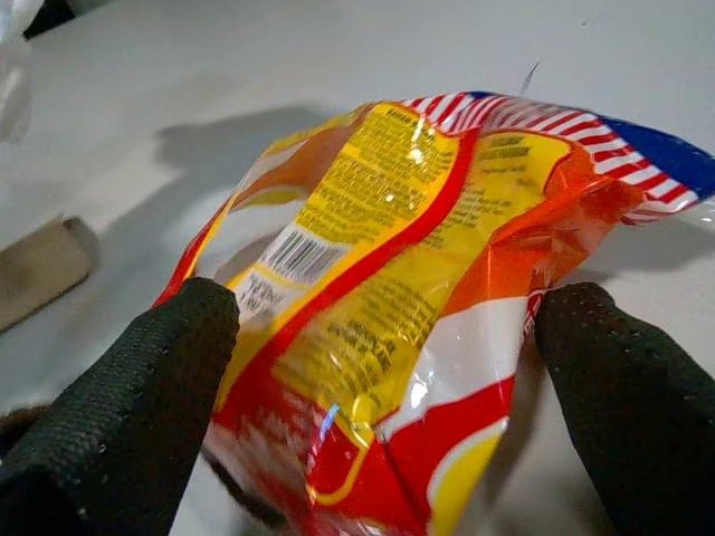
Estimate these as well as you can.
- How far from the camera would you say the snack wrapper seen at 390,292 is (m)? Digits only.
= 0.094
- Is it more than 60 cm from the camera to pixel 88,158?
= No.
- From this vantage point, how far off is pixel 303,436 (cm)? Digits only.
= 8.3
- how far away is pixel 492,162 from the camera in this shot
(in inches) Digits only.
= 4.2
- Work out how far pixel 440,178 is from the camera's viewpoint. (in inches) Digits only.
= 4.5
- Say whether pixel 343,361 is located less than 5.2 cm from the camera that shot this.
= No.
